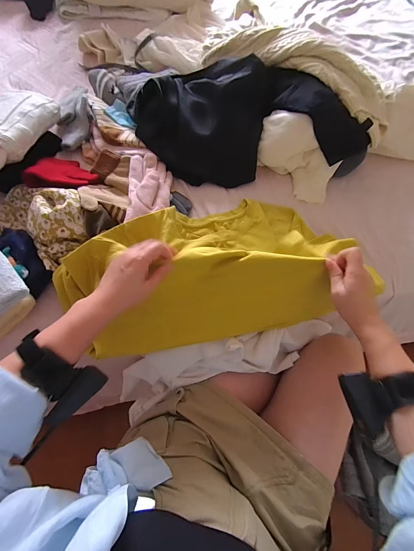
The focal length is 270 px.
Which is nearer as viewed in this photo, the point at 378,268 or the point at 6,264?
the point at 6,264

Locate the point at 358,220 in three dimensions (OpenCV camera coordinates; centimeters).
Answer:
(32.6, -11.9, 58.7)

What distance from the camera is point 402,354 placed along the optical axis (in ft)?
1.15

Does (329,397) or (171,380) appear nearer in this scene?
(329,397)

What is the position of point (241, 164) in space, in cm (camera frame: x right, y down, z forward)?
(7.5, -24.5, 60.2)

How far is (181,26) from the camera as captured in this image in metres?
0.87

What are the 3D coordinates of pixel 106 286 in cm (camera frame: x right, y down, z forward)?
(-12.8, 1.4, 34.6)

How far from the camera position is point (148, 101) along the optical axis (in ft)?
1.97

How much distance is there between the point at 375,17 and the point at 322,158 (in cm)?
89.8

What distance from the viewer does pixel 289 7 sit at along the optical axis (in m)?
0.99

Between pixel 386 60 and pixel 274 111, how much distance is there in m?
0.60

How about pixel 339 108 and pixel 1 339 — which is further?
pixel 339 108

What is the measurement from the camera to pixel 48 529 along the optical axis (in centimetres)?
19.6

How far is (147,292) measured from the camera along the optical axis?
36.5cm

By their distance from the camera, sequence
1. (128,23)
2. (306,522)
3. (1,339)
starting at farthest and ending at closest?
1. (128,23)
2. (1,339)
3. (306,522)

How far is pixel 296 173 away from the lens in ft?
2.08

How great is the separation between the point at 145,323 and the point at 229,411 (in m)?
0.21

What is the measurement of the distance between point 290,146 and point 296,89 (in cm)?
11.0

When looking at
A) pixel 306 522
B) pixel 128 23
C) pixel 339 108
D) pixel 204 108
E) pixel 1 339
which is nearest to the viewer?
pixel 306 522

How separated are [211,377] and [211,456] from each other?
0.13 m

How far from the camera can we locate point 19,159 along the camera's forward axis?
53.1 cm

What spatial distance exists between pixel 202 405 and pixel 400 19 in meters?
1.46

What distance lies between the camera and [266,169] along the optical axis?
25.19 inches
